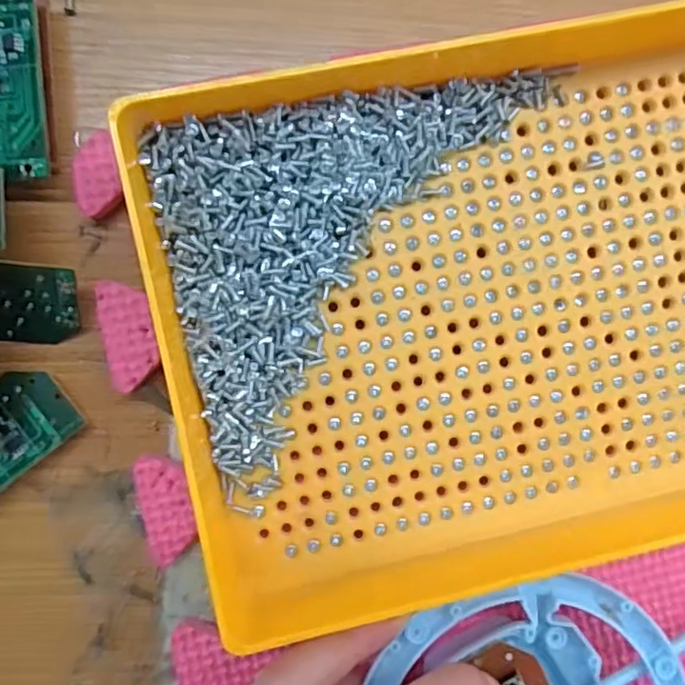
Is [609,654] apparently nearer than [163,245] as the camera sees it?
No

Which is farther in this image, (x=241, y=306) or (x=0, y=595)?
(x=0, y=595)

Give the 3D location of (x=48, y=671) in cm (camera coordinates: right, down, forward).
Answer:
(-9.6, 10.7, 21.0)

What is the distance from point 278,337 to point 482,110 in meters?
0.09

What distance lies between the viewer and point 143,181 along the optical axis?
0.567ft

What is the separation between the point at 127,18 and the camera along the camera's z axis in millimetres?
203

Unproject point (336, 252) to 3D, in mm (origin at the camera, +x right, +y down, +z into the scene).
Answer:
(-2, -27, 187)

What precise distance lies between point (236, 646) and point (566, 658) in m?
0.11

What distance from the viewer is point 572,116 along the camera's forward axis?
0.639ft

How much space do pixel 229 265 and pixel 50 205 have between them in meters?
0.07

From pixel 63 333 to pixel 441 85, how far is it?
5.61 inches

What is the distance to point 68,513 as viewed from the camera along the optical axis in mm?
209

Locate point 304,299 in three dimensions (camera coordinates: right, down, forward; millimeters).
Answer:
(-11, -13, 186)

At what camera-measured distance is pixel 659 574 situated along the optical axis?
0.21m

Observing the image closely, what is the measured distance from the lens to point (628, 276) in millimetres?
196

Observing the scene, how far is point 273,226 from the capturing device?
0.18 metres

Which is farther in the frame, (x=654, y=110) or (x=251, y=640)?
(x=654, y=110)

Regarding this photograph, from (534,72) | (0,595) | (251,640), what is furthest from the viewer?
(0,595)

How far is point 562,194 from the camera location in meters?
0.19

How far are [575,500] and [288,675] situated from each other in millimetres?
101

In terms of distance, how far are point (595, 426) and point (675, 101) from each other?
108 mm

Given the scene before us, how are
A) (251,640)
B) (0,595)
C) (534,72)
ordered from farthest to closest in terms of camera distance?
(0,595) → (534,72) → (251,640)

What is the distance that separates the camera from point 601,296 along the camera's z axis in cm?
19.6
